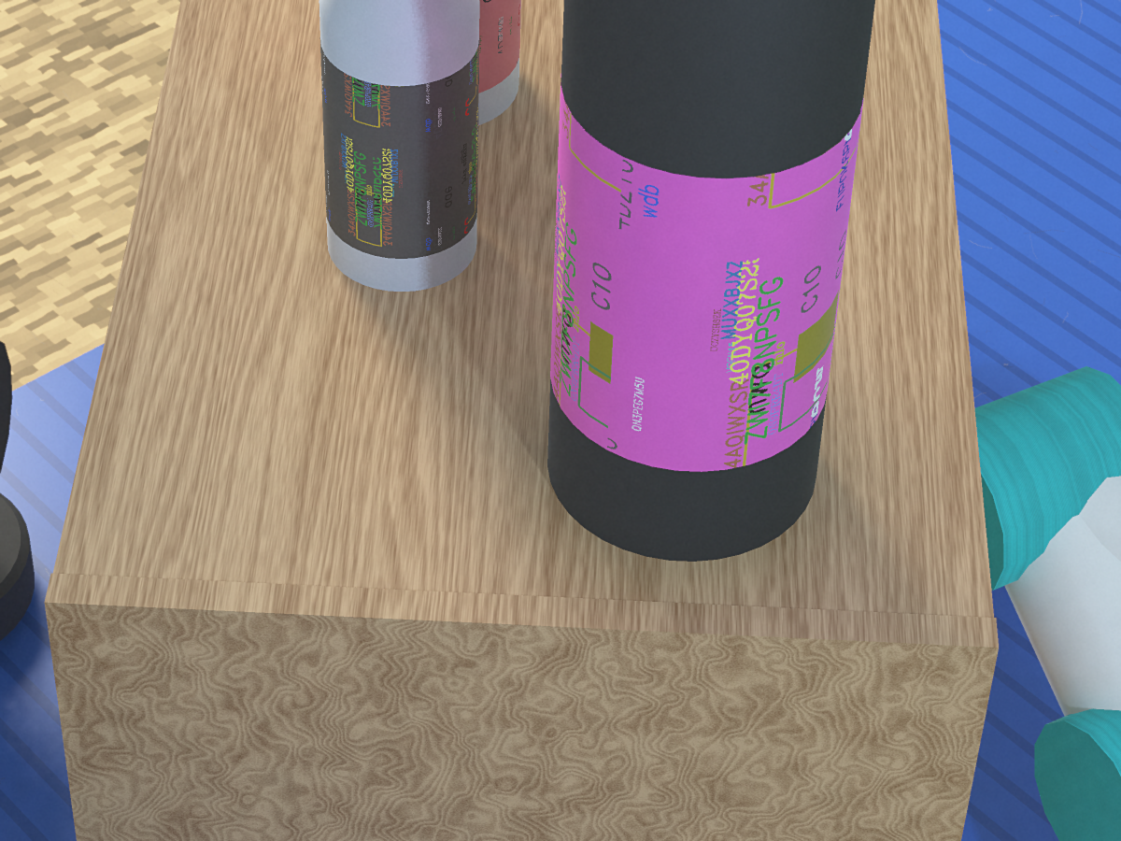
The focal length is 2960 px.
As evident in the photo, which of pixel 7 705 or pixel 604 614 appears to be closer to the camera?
pixel 604 614

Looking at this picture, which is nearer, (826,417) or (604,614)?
(604,614)

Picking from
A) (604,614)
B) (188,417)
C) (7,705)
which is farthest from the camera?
(7,705)

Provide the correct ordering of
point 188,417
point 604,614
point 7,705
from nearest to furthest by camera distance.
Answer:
point 604,614, point 188,417, point 7,705

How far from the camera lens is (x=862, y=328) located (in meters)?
1.016

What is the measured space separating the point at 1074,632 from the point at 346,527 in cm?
38.6

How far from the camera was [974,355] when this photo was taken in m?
1.638

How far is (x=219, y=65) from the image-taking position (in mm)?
1114

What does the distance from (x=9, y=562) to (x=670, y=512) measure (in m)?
0.619

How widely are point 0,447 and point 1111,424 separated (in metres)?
0.538

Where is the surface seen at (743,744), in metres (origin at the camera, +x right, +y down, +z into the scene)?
(0.058, 0.104, 0.946)

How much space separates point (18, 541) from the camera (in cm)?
146.6

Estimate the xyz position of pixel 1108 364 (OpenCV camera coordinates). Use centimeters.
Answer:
(30.3, -3.1, 163.5)

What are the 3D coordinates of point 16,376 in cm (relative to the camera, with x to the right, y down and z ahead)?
(-50.3, -4.1, 273.2)

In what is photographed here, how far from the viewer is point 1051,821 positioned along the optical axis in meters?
1.233

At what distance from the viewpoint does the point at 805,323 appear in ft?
2.891

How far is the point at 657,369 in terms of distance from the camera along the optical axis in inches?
34.63

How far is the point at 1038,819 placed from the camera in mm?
1401

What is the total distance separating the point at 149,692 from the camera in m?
0.940

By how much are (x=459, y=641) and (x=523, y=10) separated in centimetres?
32.2

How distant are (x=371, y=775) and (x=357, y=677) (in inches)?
1.89

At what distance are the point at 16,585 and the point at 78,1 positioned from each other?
1803 mm
